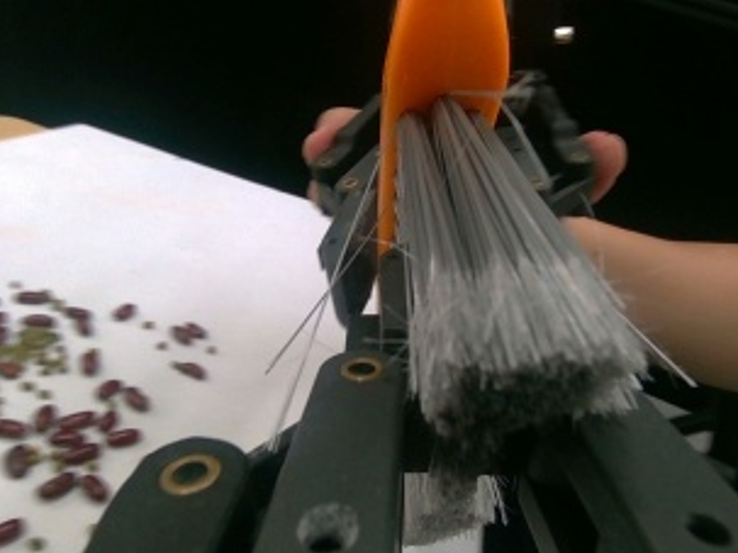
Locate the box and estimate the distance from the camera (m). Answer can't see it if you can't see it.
can't see it

How far away from the viewer does pixel 161,442 sit? I need it in m. No need to be exact. Leave out the unit.
0.26

What's the z-distance of pixel 235,105 from the camera? I need it in m. No need to be exact. Leave out the unit.
1.05

Farther one, pixel 176,383 or the bristle tuft located at 500,291? Answer can't see it if you can't see it.
pixel 176,383

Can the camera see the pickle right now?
No

Find the bean scatter and give the pixel. Answer can't see it if you can't see it.
15,390

